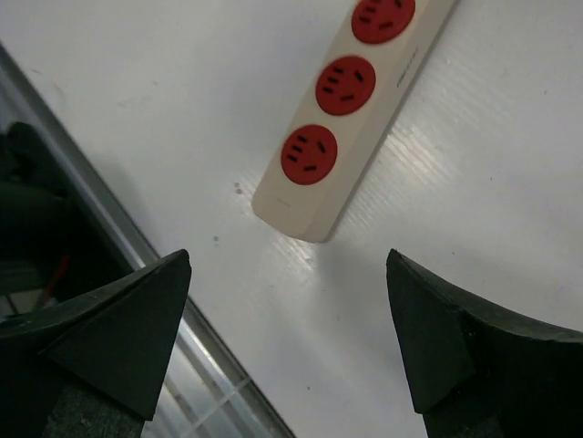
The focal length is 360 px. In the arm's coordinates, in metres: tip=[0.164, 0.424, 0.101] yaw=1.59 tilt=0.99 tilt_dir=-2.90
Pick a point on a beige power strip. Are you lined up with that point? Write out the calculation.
Beige power strip: pixel (385, 36)
Where the gripper would land if it went straight down: (337, 256)
Offset right in the picture ≈ 0.037 m
Offset up in the picture ≈ 0.123 m
Picture right, in the arm's axes = (cos(yaw), sin(yaw)) = (cos(1.59), sin(1.59)) = (-0.019, 1.000)
Picture up, in the arm's axes = (-sin(yaw), cos(yaw)) = (-1.000, -0.019)
Move = offset right × picture right + offset up × picture up = 0.037 × (-0.019, 1.000) + 0.123 × (-1.000, -0.019) = (-0.124, 0.035) m
Target = tip + move = (0.164, 0.424) + (-0.124, 0.035) = (0.040, 0.459) m
Length of the move = √((-0.124)² + 0.035²) = 0.129 m
Lined up (within 0.02 m)? 0.129 ≥ 0.02, so no
